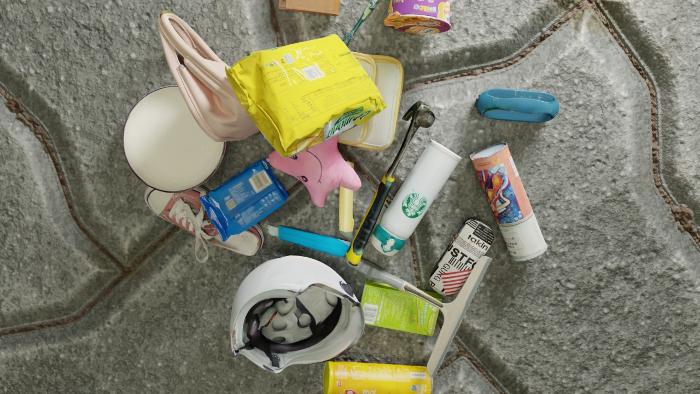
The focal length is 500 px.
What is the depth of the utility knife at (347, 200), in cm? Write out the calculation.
Opposite edges: (346, 161), (346, 237)
True size across the view ~ 14.5 cm
Size in pixels = 237 - 161 = 76 px
Distance from the camera = focal length * true size / size in pixels = 500 * 14.5 / 76 = 95.4 cm
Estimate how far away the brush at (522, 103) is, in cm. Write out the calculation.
Opposite edges: (476, 102), (559, 109)
True size across the view ~ 14.6 cm
Size in pixels = sqrt((559 - 476)**2 + (109 - 102)**2) = 83 px
Distance from the camera = focal length * true size / size in pixels = 500 * 14.6 / 83 = 88.0 cm
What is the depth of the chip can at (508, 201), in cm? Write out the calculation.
Opposite edges: (488, 147), (533, 258)
True size across the view ~ 22.2 cm
Size in pixels = sqrt((533 - 488)**2 + (258 - 147)**2) = 120 px
Distance from the camera = focal length * true size / size in pixels = 500 * 22.2 / 120 = 92.5 cm
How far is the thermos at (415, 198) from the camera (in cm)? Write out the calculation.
Opposite edges: (446, 148), (379, 251)
True size across the view ~ 22.7 cm
Size in pixels = sqrt((446 - 379)**2 + (251 - 148)**2) = 123 px
Distance from the camera = focal length * true size / size in pixels = 500 * 22.7 / 123 = 92.3 cm
